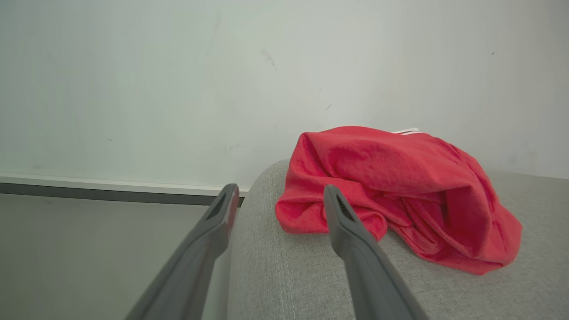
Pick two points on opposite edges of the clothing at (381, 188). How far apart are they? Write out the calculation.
Actual size ≈ 18.6 cm
Edge pixels: (288, 167), (515, 218)
Apparent size = √((515 - 288)² + (218 - 167)²) = 233 px
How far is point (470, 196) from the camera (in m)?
0.139
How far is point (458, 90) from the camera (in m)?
0.522
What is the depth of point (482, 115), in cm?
56.7
